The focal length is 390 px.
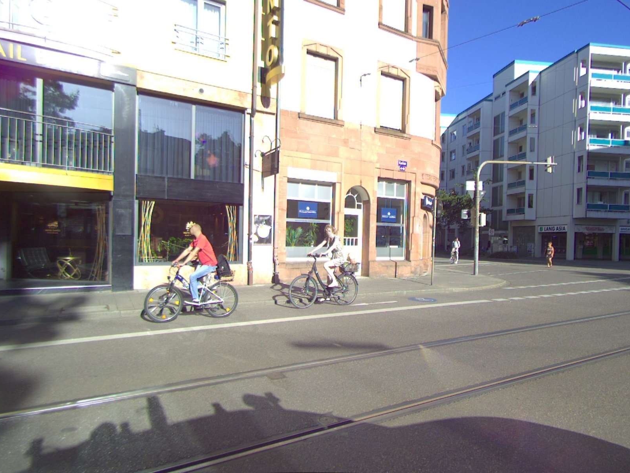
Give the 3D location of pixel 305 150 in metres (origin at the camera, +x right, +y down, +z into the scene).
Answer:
(-0.30, -2.60, 12.28)

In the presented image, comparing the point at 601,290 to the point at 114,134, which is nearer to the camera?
the point at 114,134

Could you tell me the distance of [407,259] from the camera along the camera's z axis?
14539mm

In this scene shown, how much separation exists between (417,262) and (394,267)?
134 cm

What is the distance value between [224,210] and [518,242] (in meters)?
38.9

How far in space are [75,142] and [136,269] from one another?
328 cm

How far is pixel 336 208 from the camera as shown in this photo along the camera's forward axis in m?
13.0

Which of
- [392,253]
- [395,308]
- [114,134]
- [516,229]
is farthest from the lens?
[516,229]

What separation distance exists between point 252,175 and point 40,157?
203 inches

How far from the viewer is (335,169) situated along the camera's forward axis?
42.2 ft

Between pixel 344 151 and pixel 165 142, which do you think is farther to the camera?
pixel 344 151

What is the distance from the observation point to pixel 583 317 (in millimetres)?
7627

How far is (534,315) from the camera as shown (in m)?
7.65

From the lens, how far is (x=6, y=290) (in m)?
8.53

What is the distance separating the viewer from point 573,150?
116ft

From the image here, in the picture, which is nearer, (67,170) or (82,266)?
(67,170)

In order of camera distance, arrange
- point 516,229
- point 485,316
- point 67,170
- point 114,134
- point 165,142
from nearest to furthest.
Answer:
point 485,316
point 67,170
point 114,134
point 165,142
point 516,229

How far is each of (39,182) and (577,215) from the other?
40.7 m

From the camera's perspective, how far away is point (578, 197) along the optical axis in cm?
3449

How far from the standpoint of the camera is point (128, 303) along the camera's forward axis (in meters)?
7.83

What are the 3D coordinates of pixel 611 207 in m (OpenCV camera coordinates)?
(26.79, -2.47, 35.12)

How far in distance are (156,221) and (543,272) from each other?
1753cm

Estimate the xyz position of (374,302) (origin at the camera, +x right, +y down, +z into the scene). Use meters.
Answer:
(1.38, 1.46, 8.96)
